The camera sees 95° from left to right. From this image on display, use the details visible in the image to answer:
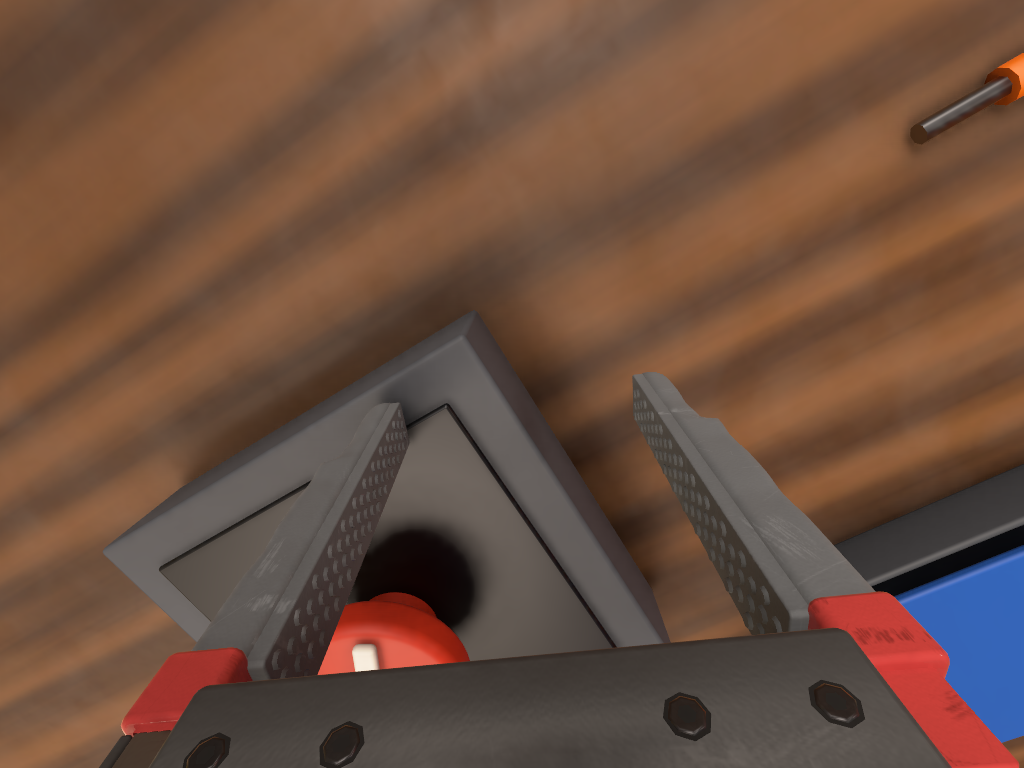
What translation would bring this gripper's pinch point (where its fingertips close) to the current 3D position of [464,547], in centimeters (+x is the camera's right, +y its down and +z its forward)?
(-2.1, 5.6, 2.0)

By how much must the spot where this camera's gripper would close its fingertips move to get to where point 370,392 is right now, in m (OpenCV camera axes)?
(-0.053, -0.006, 0.002)

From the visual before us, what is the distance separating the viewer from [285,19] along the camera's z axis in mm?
175

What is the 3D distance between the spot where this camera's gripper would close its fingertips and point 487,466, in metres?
0.026

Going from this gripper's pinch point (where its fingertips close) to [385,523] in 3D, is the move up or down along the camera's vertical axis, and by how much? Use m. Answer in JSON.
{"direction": "down", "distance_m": 0.045}

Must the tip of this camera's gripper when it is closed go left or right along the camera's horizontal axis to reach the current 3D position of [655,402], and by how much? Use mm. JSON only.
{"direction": "right", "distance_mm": 41}

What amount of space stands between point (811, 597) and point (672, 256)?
157mm

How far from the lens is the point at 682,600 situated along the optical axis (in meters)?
0.261

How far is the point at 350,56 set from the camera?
7.04 inches

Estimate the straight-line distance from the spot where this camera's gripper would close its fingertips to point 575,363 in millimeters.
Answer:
59

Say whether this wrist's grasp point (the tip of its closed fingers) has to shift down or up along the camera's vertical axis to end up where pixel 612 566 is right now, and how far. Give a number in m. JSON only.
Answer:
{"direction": "down", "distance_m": 0.066}

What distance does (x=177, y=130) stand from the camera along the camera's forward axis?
18.8cm

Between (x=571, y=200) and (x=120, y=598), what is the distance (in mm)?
323

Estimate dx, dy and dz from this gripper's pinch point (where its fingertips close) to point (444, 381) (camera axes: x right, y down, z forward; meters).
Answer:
(-0.026, -0.010, 0.000)

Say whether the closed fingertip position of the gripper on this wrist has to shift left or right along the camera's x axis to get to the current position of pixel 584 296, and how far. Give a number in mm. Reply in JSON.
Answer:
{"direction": "right", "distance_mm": 30}

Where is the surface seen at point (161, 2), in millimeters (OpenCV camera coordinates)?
(-129, -141, 174)

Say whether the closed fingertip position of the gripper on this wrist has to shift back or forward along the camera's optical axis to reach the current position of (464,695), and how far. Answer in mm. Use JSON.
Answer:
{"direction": "back", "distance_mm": 114}

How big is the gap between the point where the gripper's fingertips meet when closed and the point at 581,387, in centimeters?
6.2

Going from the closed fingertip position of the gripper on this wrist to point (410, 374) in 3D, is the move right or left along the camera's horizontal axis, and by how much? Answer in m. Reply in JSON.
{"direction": "left", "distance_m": 0.038}

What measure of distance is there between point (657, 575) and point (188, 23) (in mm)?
320
